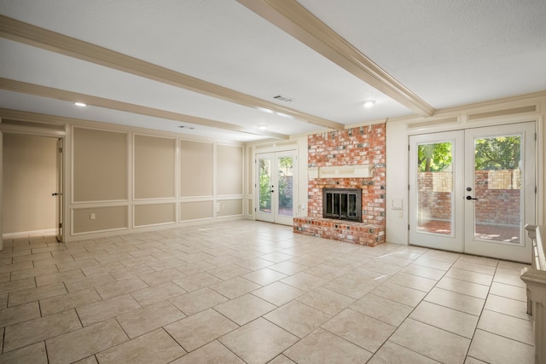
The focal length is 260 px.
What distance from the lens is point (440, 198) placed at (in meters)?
4.60

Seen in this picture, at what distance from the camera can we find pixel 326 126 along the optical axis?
5.50m

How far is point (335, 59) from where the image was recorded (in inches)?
97.3

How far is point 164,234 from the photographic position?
591 cm

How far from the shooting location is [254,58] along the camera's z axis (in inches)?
105

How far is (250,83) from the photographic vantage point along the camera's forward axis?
338 cm

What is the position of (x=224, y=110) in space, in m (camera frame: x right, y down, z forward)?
(-0.85, -1.27, 4.66)

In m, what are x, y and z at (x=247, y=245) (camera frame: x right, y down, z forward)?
(-0.47, 1.20, 4.93)

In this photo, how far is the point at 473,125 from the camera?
4.25 m

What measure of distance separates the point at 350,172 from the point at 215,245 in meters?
3.17

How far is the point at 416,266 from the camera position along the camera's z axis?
3.77 metres

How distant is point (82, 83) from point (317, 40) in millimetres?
3019

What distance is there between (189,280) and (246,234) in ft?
9.01

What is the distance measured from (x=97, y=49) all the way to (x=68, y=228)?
4.19 meters

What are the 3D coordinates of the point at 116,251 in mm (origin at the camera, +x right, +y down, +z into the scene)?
(-2671, 1194, 4492)

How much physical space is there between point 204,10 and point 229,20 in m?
0.20

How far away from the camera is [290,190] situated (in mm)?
7125

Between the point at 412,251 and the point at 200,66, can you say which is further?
the point at 412,251

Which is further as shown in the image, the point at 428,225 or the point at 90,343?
the point at 428,225

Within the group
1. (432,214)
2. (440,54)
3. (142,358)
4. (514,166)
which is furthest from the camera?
(432,214)

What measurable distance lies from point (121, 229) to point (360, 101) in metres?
5.55

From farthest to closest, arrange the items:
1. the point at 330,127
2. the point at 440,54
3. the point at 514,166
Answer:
the point at 330,127
the point at 514,166
the point at 440,54

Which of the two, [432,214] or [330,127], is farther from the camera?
[330,127]
